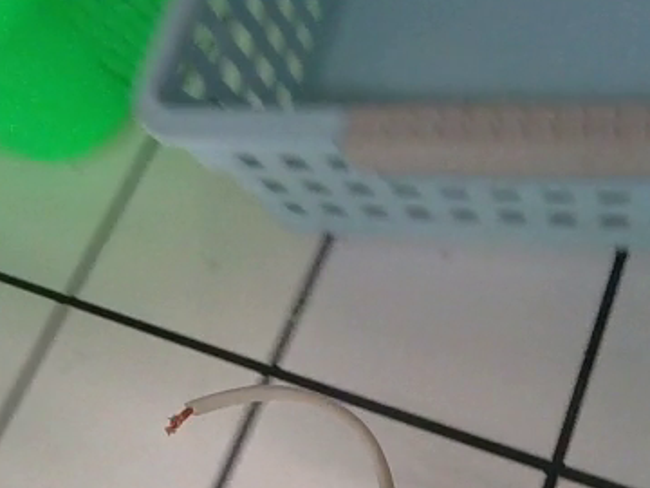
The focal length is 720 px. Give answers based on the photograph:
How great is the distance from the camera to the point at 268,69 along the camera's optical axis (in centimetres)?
25.8

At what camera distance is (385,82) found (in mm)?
281

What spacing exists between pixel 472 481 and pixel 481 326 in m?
0.049

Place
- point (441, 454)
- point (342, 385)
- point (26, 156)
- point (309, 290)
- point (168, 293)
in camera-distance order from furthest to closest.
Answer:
1. point (26, 156)
2. point (168, 293)
3. point (309, 290)
4. point (342, 385)
5. point (441, 454)

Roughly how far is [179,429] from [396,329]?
8.3cm

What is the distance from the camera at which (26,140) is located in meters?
0.296

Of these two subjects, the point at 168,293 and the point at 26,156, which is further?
the point at 26,156

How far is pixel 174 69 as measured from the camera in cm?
21.0

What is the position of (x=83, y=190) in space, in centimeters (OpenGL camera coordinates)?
(-10.3, 2.2, -31.8)

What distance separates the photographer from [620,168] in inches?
5.93

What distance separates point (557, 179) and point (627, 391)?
6.8cm

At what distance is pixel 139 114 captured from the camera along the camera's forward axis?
0.199m

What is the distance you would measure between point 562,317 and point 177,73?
13.6 centimetres

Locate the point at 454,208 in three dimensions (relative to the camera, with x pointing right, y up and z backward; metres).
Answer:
(0.039, 0.011, -0.216)

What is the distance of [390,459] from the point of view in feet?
0.708

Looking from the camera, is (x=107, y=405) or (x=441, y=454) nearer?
(x=441, y=454)

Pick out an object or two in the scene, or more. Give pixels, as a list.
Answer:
- whitish cable (273,389)

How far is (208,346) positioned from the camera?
0.259m
